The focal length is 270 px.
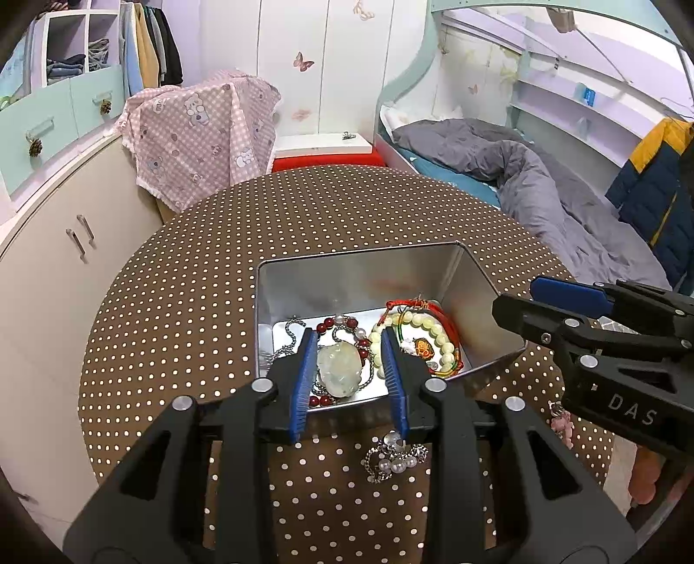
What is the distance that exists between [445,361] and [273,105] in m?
1.483

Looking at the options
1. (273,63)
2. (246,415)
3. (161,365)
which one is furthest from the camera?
(273,63)

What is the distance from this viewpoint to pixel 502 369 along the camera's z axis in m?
0.133

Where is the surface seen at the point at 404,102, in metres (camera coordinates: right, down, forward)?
(0.370, -1.094, 1.491)

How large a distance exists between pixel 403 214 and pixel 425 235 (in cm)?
4.8

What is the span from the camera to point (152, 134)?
0.713m

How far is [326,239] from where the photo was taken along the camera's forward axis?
0.281 metres

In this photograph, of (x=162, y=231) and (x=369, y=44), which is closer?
(x=162, y=231)

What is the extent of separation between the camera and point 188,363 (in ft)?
0.547

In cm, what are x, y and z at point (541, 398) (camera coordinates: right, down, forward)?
(15.7, 10.5, 15.6)

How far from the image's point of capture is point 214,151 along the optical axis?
0.831 metres

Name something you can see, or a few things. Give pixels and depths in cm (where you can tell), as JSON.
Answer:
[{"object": "pale jade pendant", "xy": [339, 368], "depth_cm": 16.3}, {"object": "metal tin", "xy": [486, 304], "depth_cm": 15.9}, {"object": "pearl chain", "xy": [393, 460]}]

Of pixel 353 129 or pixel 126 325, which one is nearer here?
pixel 126 325

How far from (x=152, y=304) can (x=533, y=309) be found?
28.4 centimetres

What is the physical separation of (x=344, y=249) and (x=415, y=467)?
20.7 centimetres

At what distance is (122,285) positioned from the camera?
0.210m

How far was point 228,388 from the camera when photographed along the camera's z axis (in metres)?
0.158

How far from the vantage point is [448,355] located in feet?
0.595
